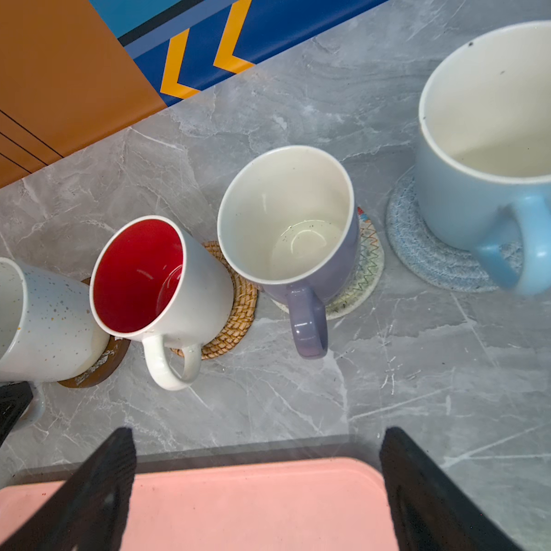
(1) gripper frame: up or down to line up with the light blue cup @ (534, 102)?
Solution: Up.
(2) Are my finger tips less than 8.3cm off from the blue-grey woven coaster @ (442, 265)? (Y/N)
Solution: N.
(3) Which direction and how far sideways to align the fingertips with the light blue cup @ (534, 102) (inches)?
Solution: 6.0in right.
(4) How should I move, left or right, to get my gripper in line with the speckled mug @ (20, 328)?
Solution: Left.
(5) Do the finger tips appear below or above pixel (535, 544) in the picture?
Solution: Above.
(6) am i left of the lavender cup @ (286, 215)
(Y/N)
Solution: Y.
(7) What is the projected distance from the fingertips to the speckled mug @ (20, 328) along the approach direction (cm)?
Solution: 11.7cm.
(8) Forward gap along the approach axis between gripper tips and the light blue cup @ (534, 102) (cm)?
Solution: 12.7cm.
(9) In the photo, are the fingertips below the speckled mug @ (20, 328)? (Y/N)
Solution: Y.
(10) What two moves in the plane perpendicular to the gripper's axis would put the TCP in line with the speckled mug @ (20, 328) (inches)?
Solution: 6.6in left, then 1.8in down.
